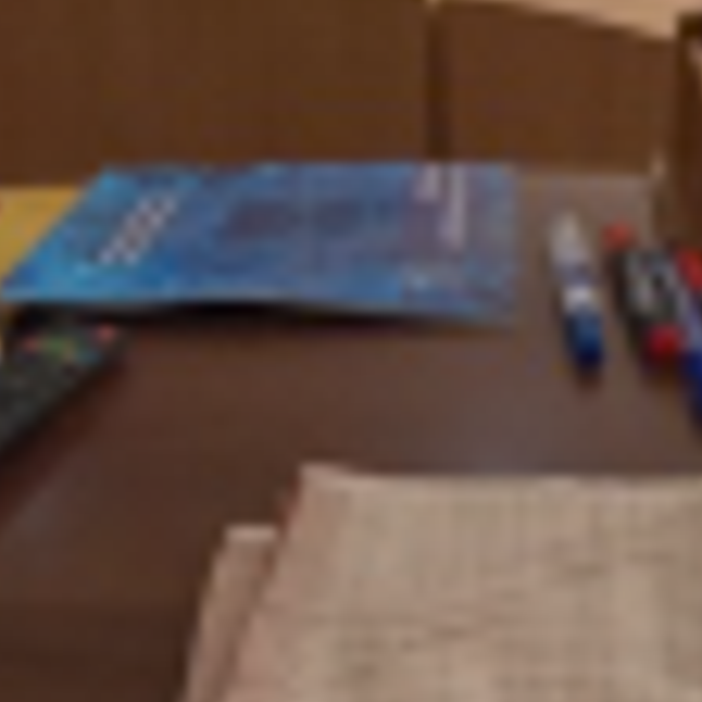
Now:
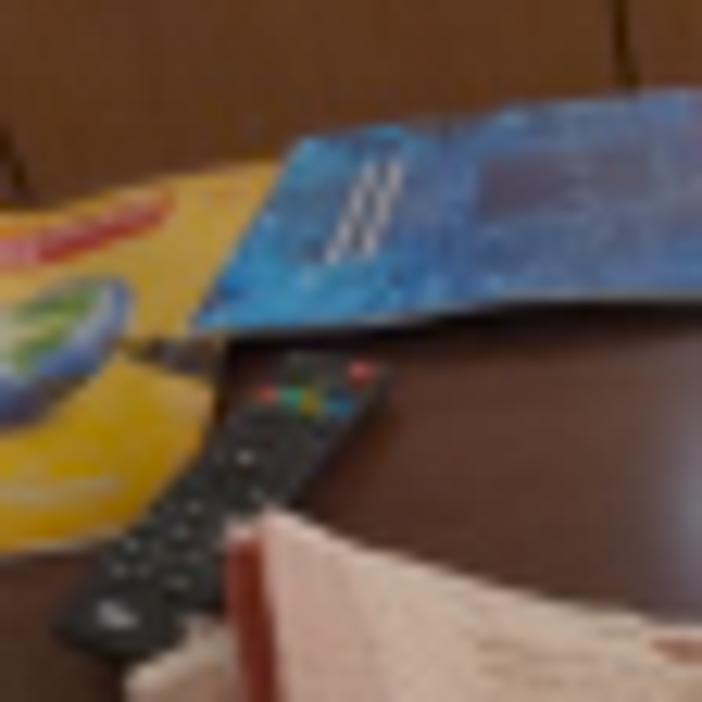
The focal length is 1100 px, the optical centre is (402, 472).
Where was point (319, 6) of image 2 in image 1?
[169, 61]
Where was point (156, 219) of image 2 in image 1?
out of view
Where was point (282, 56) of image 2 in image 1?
[128, 104]
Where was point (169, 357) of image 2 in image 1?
out of view
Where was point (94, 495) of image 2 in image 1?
out of view
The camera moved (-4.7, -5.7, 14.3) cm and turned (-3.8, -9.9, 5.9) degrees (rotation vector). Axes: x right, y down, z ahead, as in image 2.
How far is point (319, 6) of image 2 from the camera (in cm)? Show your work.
Same point in image 1: (169, 61)
Lens distortion: too large to triangulate
Depth: about 204.1 cm
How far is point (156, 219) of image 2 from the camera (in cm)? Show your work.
Same point in image 1: out of view, so can't triangulate
Depth: about 56.7 cm
